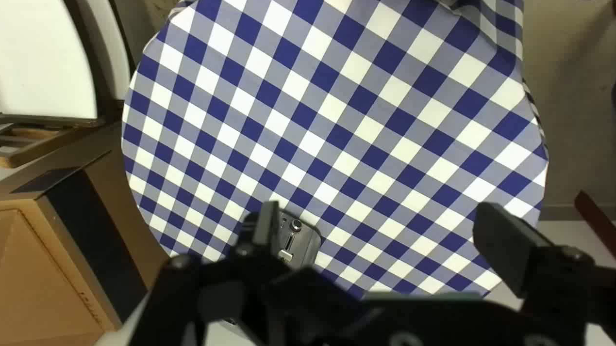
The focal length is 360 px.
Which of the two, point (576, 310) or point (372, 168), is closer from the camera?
point (576, 310)

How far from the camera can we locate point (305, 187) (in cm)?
78.9

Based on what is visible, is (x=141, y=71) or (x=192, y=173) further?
(x=192, y=173)

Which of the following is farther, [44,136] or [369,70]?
[44,136]

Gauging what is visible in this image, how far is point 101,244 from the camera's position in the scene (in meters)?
1.20

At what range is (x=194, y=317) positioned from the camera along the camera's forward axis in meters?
0.09

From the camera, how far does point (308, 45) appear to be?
64.2cm

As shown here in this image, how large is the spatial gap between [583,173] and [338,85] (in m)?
1.41

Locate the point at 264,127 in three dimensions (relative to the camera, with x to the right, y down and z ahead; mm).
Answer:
(-90, -95, 741)

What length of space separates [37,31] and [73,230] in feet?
1.90

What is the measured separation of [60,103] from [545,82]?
1689 millimetres

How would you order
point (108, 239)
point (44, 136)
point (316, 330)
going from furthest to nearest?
point (108, 239) > point (44, 136) > point (316, 330)

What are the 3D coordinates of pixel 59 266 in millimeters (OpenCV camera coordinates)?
(-779, 294, 1119)

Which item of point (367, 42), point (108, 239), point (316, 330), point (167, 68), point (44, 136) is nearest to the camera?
point (316, 330)

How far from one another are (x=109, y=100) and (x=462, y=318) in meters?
1.20

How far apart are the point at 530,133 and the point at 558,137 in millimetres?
1058

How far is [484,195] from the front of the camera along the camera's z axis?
2.298ft

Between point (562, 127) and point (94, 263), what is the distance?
1.82 m

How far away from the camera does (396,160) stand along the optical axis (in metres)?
0.71

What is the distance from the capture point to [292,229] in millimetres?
781

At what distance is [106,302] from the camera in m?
1.21

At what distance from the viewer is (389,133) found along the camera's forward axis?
68.5cm

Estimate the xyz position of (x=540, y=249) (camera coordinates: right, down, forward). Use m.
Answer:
(0.079, 0.026, 0.121)
